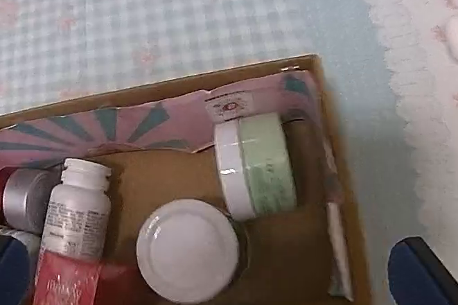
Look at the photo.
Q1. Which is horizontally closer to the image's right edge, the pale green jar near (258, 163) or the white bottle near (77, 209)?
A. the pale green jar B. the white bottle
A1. A

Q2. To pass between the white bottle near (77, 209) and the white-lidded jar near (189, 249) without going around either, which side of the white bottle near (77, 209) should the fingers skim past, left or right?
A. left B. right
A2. B

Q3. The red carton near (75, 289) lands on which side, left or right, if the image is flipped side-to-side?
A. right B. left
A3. A

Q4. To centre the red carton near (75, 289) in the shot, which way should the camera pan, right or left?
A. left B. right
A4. A

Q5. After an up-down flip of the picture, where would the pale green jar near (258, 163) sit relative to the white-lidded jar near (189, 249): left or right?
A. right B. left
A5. A

